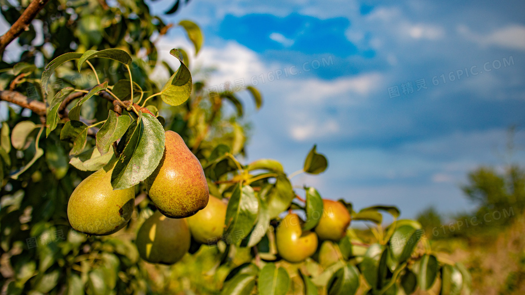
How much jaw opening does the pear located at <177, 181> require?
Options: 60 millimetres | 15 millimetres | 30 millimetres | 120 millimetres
60 millimetres
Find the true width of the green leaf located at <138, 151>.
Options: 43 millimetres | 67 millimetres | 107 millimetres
43 millimetres
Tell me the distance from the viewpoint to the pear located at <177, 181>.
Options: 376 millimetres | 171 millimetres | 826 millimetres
376 millimetres
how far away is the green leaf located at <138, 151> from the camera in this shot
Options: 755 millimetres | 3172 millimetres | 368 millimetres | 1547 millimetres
368 millimetres
